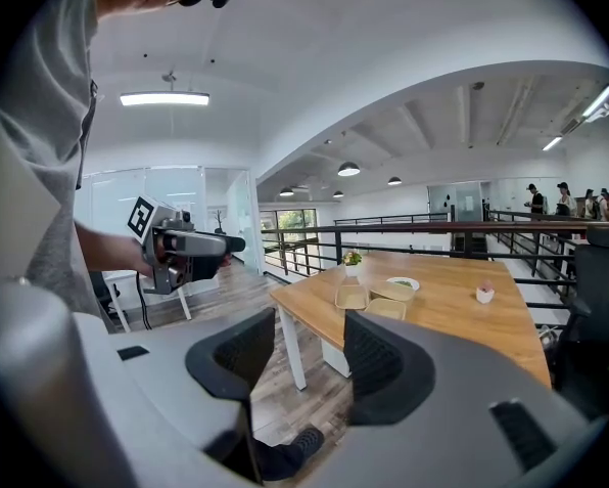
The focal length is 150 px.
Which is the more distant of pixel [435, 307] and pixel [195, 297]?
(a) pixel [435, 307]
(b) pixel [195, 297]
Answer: (b)
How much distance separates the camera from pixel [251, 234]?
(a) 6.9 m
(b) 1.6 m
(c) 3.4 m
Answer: (c)
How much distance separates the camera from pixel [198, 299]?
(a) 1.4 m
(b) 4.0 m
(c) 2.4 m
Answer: (c)
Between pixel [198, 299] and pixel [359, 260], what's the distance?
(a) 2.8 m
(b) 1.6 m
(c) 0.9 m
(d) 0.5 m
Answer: (a)
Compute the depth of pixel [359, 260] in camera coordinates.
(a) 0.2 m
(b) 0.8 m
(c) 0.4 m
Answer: (b)
